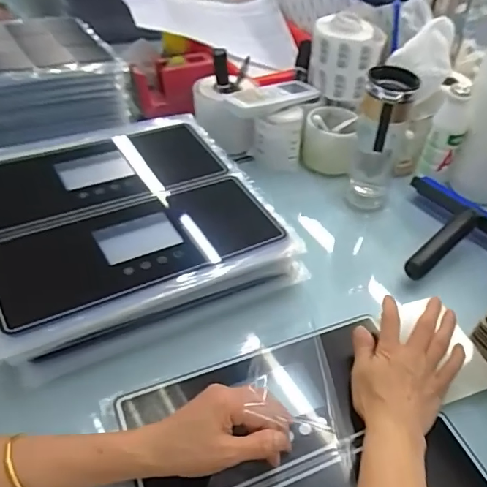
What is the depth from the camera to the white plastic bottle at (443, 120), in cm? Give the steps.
Edge pixels: (465, 76), (432, 178)
Physical size across the line of sight ≈ 15.4 cm
Size in the image = sqrt((465 - 432)^2 + (178 - 76)^2) = 107 px
Focal length ≈ 500 px
Depth = focal length * physical size / size in the image = 500 * 15.4 / 107 = 72.0 cm
